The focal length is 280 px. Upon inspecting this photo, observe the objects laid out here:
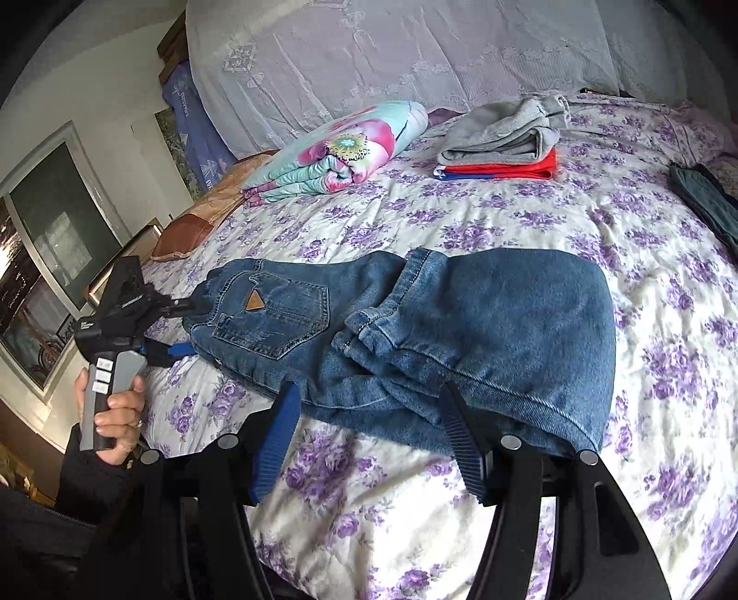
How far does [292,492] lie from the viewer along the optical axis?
0.166m

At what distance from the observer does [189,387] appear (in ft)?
0.886

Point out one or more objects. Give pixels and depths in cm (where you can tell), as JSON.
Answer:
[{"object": "brown pillow", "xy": [203, 226], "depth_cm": 68.8}, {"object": "rolled flowered blanket", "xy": [341, 152], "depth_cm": 49.5}, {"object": "flowered bedspread", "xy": [507, 217], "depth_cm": 31.1}, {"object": "dark garment", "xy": [705, 198]}]

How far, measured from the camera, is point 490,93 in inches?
21.39

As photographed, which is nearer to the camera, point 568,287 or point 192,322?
point 568,287

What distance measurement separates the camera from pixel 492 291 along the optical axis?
0.600ft

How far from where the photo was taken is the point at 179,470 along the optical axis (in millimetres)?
61

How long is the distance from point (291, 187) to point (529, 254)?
23.52 inches

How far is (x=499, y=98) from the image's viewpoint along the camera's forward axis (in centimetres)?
53.8

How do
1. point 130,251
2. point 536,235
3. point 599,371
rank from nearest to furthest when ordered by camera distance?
point 599,371 → point 536,235 → point 130,251

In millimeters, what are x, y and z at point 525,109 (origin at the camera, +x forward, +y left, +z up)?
(315, -247, 327)

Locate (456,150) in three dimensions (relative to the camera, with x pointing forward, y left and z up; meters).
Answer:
(0.431, -0.152, 0.293)

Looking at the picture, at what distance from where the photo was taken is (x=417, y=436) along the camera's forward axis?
0.165 m

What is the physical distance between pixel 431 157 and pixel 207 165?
1.315 meters

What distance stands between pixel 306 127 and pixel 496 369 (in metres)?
1.078

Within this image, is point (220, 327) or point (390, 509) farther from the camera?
point (220, 327)

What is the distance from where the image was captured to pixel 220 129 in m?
0.935

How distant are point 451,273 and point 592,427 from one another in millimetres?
160
